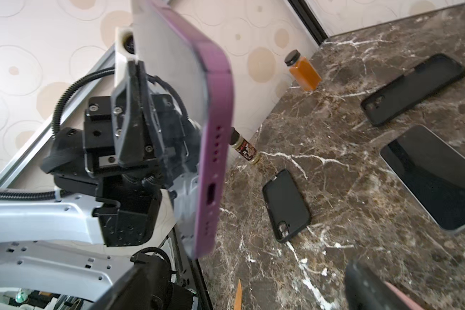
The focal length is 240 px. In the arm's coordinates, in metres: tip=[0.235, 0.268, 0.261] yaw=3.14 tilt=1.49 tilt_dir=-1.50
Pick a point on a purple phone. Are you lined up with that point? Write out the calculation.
Purple phone: pixel (213, 133)
Spot straight below the gripper: (245, 275)
Offset right in the picture ≈ 0.037 m, after correcting for the viewing angle (in raw pixels, the point is left of the landing spot)
Offset up in the picture ≈ -0.004 m
Picture right, in the arm's axes = (cos(yaw), sin(yaw)) = (cos(3.14), sin(3.14)) = (-1.000, 0.002)
Picture up, in the arm's axes = (-sin(yaw), cos(yaw)) = (-0.002, -1.000)
Move = offset right × picture right + offset up × picture up = 0.037 × (-1.000, 0.002) + (-0.004) × (-0.002, -1.000) = (-0.037, 0.004) m
New position = tip + move = (0.235, 0.268) + (-0.037, 0.004) = (0.198, 0.272) m
Length of the move = √((-0.037)² + 0.004²) = 0.037 m
Lined up (within 0.02 m)? 0.037 ≥ 0.02, so no
